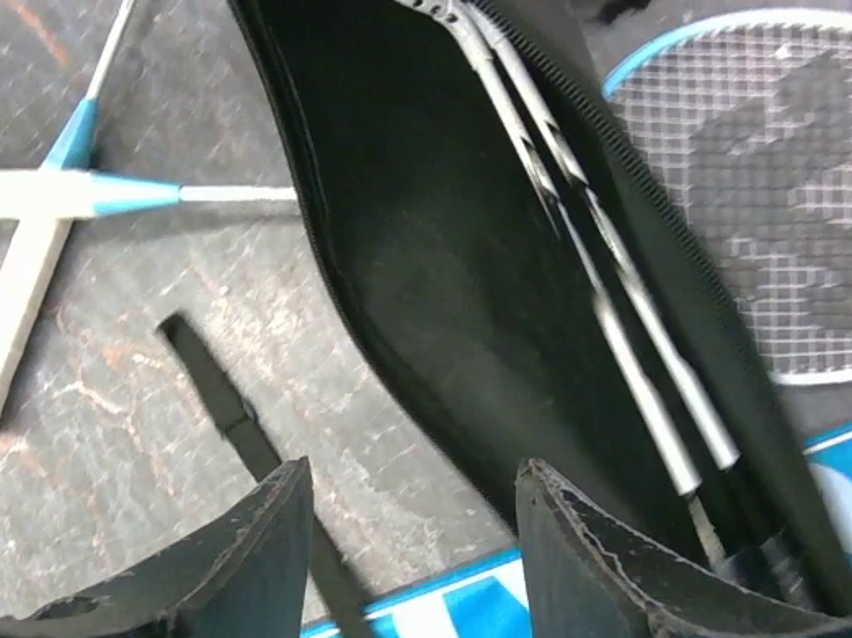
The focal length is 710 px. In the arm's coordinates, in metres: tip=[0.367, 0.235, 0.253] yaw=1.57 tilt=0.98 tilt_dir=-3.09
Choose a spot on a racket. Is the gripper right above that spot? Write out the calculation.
Racket: pixel (836, 139)
Spot straight below the gripper: (455, 462)
Gap right in the image ≈ 0.202 m
Gap up in the image ≈ 0.167 m
Image right, in the arm's axes = (cos(yaw), sin(yaw)) = (cos(1.57), sin(1.57)) = (0.001, 1.000)
Image up, in the arm's axes = (-sin(yaw), cos(yaw)) = (-1.000, 0.001)
Move = gap right × image right + gap up × image up = 0.202 × (0.001, 1.000) + 0.167 × (-1.000, 0.001) = (-0.167, 0.202) m
Target = tip + move = (0.367, 0.235) + (-0.167, 0.202) = (0.200, 0.437) m
Distance to move = √((-0.167)² + 0.202²) = 0.262 m
Lined up (within 0.02 m)? 0.262 ≥ 0.02, so no
